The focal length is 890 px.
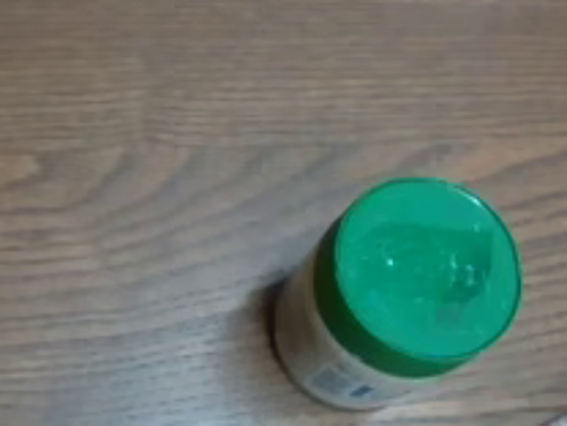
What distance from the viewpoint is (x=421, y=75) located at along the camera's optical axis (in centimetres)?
43.5

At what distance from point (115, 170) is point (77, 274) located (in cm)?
5.0

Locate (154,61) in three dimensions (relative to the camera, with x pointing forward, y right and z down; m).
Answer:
(0.404, -0.059, -0.067)

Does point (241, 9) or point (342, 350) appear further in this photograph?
point (241, 9)

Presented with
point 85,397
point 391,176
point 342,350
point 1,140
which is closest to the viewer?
point 342,350

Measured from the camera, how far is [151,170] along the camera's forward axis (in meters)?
0.382

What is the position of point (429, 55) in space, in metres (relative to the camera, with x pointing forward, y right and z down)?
(0.440, 0.067, -0.072)

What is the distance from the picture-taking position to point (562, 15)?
0.469 meters

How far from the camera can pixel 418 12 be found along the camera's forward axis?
449mm

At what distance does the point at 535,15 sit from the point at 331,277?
0.232 meters

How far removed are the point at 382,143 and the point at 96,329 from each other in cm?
15.6

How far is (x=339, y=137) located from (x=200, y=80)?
67 mm

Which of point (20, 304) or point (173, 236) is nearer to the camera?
point (20, 304)

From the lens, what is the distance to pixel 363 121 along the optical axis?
417mm

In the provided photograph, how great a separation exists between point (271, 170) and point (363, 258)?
0.111 m

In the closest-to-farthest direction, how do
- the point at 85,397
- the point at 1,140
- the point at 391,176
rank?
the point at 85,397 < the point at 1,140 < the point at 391,176

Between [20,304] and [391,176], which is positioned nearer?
[20,304]

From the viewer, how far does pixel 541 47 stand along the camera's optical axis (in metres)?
0.458

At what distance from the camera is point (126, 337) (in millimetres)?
350

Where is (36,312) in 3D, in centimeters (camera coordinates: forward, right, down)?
(34.5, -9.9, 4.0)

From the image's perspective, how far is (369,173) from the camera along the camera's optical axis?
0.407m

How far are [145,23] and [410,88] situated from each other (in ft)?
0.412

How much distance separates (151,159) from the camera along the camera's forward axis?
1.260ft
